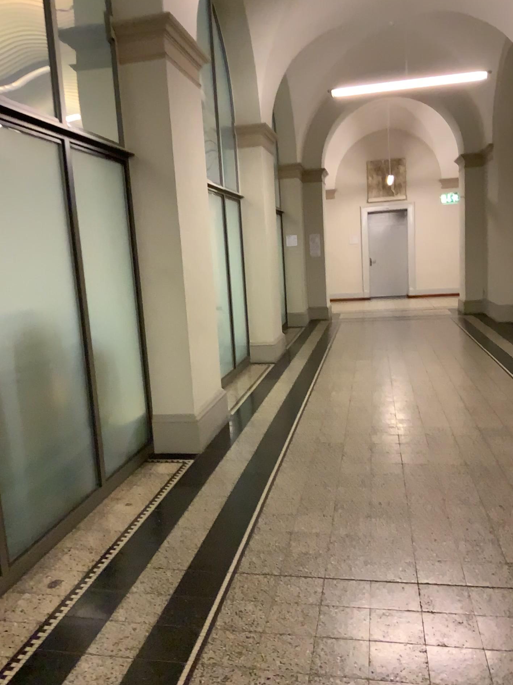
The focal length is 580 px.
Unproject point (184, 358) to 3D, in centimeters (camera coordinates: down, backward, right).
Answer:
(11, -423, -53)

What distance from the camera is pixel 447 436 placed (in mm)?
4216

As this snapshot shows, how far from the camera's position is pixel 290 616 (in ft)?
7.53

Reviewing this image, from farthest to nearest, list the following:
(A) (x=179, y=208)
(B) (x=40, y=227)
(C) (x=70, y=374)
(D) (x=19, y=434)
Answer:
(A) (x=179, y=208) → (C) (x=70, y=374) → (B) (x=40, y=227) → (D) (x=19, y=434)

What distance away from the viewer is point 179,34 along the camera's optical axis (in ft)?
13.5

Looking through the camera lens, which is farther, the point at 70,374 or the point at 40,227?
the point at 70,374

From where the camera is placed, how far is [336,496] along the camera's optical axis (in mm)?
3343

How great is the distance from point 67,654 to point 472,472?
2503 mm

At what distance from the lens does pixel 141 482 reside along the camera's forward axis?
3.76 metres

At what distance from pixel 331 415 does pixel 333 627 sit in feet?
9.03

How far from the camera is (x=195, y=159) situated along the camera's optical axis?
445 cm

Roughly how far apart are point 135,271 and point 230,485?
1.70 meters

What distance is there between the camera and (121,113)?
157 inches

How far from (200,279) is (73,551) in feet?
7.46

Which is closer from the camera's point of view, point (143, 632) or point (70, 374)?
point (143, 632)

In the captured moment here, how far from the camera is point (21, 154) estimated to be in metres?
2.86

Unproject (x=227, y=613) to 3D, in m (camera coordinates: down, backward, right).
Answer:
(1.09, -2.33, -0.11)

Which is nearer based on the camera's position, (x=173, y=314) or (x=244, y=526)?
(x=244, y=526)

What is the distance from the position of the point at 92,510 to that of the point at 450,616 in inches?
80.1

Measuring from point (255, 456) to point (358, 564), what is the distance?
157 cm

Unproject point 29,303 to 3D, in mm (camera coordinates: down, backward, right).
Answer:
(-195, -2903, -1141)

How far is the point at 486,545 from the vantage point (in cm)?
272

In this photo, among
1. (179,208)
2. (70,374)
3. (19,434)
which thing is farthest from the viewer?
(179,208)
